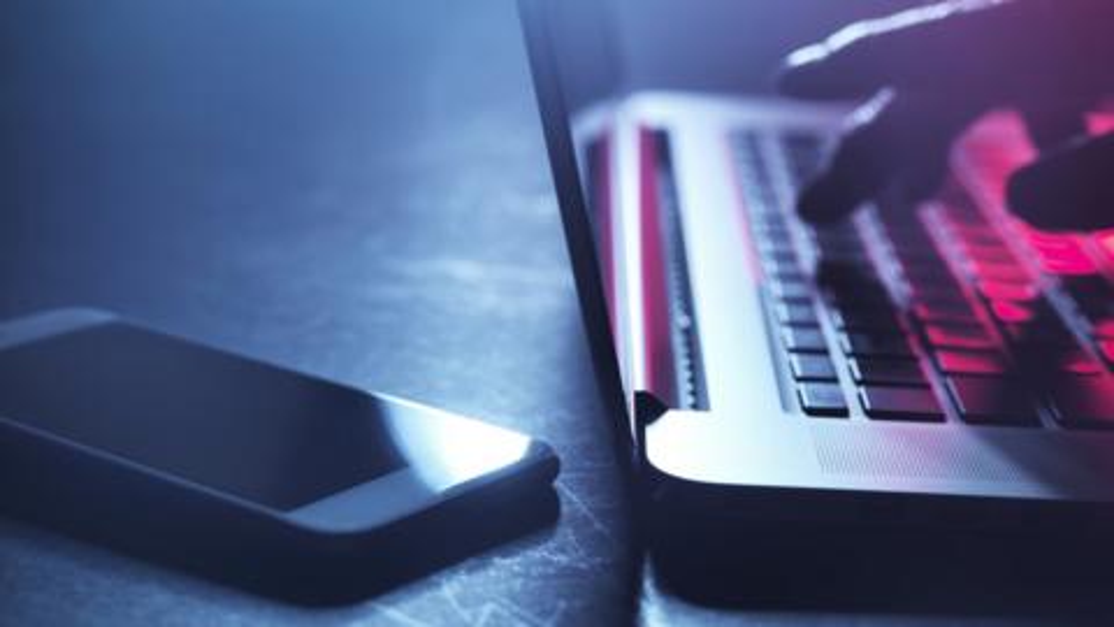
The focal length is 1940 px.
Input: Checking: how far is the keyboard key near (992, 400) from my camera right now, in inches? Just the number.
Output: 13.9
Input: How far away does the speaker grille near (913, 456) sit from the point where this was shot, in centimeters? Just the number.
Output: 33.4
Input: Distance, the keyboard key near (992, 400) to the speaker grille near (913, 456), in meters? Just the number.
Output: 0.028
